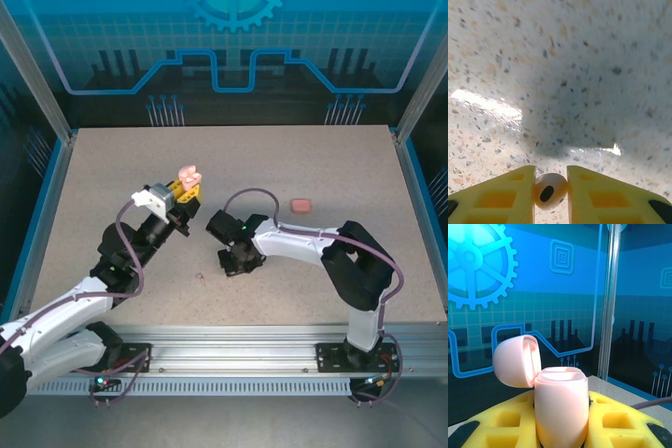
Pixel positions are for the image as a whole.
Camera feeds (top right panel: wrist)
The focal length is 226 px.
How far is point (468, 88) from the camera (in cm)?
10.5
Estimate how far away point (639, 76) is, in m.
0.094
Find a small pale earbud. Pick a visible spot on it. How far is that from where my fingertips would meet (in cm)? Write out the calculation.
Where the fingertips would meet: pixel (551, 176), depth ≈ 9.3 cm
Small pale earbud: pixel (550, 189), depth ≈ 9.3 cm
Forward = object depth − fingertip depth = 9.3 − 9.3 = 0.0 cm
Right of the fingertips ≈ 0.0 cm
Down from the fingertips ≈ 0.6 cm
Straight-line distance = √(forward² + right² + down²) = √(0.0² + 0.0² + 0.6²) = 0.6 cm
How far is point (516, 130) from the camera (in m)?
0.108
